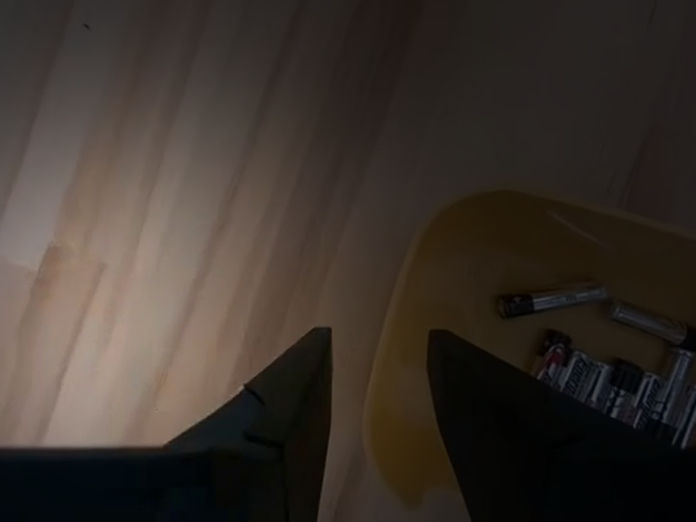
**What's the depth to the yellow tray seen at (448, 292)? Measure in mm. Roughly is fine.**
Roughly 200 mm.

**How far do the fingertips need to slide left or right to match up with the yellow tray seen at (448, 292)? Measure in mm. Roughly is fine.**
Looks like 38 mm to the right.

